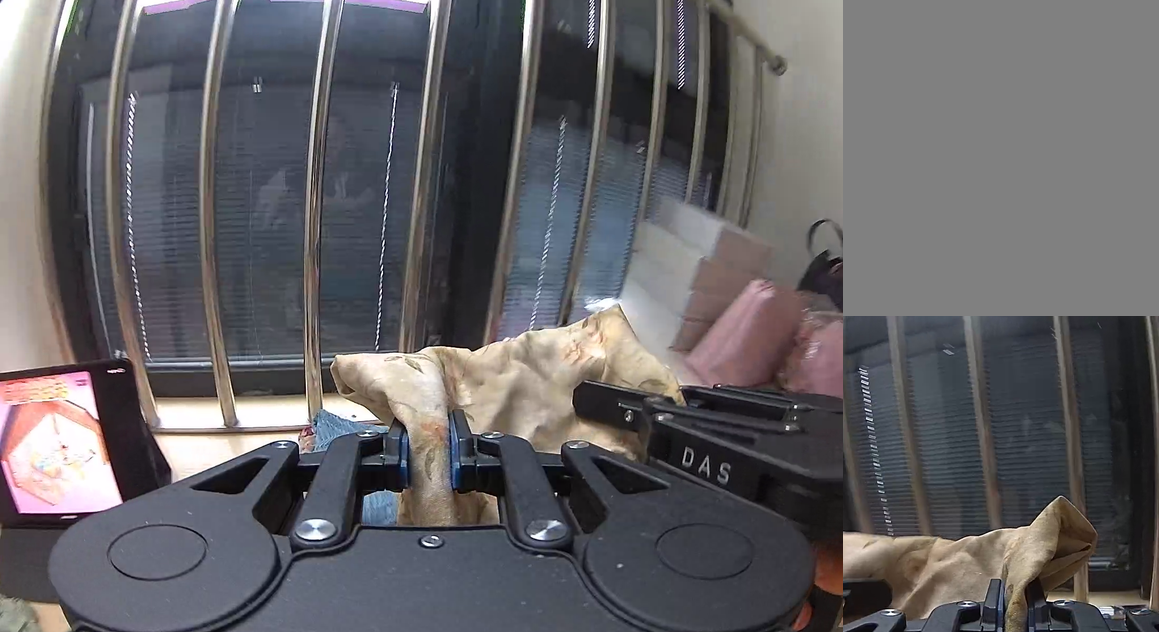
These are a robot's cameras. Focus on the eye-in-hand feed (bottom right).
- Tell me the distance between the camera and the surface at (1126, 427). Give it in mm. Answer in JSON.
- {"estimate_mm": 533}
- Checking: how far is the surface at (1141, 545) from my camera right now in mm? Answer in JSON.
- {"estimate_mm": 567}
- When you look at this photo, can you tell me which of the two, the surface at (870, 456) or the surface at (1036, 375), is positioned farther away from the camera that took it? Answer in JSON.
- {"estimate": "surface at (870, 456)"}
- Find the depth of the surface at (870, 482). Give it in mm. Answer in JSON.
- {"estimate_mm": 651}
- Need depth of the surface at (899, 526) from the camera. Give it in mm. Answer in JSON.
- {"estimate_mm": 659}
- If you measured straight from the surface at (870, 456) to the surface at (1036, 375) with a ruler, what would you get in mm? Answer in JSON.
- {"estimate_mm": 339}
